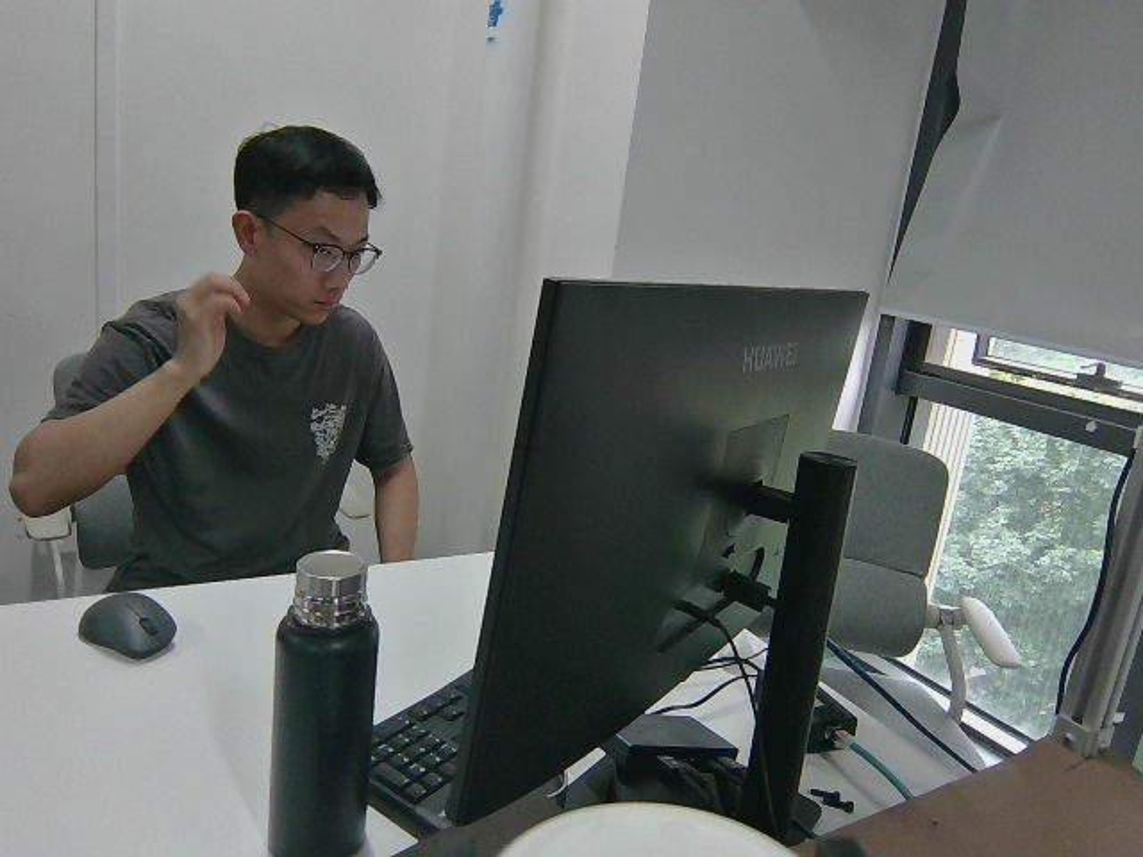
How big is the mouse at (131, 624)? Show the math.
Actual span ≈ 9.6 cm
Edges: (88, 608), (172, 640)
Apparent span = √((172 - 88)² + (640 - 608)²) = 90 px
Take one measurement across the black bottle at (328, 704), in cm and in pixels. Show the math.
Actual span ≈ 6.6 cm
Edges: (273, 702), (371, 706)
Apparent span = √((371 - 273)² + (706 - 702)²) = 98 px
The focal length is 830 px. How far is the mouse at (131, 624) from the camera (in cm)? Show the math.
Depth = focal length × actual span / apparent span = 830 × 9.6 / 90 = 88.5 cm
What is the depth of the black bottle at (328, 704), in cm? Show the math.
Depth = focal length × actual span / apparent span = 830 × 6.6 / 98 = 55.9 cm
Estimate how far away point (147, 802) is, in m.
0.637
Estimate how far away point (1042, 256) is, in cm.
201.1
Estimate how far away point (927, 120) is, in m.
2.206
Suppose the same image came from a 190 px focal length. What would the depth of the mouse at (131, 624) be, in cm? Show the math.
Depth = focal length × actual span / apparent span = 190 × 9.6 / 90 = 20.3 cm
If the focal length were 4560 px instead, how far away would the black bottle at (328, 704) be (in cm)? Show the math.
Depth = focal length × actual span / apparent span = 4560 × 6.6 / 98 = 307.1 cm
